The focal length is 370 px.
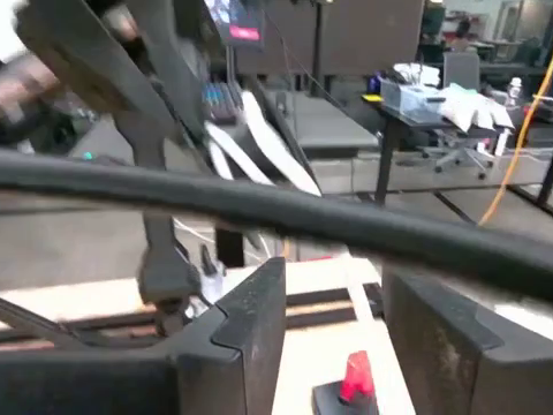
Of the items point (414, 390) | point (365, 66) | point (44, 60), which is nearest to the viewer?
point (414, 390)

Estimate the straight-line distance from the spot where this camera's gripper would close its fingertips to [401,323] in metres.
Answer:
0.026

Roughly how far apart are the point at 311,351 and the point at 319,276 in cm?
18.9

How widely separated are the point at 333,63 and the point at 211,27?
110.92 inches

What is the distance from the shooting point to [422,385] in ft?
0.250

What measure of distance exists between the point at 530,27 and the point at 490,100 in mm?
2050

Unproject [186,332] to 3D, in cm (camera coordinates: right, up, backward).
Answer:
(-1.5, -2.1, -6.4)

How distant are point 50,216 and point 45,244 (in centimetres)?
37.2

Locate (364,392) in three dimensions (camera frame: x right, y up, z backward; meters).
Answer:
(0.114, -0.238, -0.469)

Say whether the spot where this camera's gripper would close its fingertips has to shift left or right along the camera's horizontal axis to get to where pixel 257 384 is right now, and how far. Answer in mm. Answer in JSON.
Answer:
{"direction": "left", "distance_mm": 21}

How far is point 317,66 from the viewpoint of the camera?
1315 mm

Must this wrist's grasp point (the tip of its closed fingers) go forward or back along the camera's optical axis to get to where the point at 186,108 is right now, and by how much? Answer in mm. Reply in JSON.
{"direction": "forward", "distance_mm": 26}

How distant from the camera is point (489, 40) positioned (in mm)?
3428

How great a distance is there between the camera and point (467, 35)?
340.0cm

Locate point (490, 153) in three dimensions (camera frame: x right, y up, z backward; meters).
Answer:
(2.181, 0.546, -3.639)

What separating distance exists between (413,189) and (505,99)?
0.962 metres

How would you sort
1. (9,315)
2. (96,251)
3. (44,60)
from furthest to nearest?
(96,251)
(9,315)
(44,60)

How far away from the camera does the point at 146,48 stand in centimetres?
14.2

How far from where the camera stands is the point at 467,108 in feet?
6.269

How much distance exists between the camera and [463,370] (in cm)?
6.0

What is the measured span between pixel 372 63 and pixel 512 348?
10.195 ft

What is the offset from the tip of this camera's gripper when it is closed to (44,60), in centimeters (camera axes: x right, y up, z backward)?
(-11.2, 7.9, -4.9)

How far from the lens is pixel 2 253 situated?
216.0 cm

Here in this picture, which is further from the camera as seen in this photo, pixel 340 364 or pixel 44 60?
pixel 340 364

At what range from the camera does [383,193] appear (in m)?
2.540

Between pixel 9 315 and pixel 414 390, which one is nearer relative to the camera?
pixel 414 390
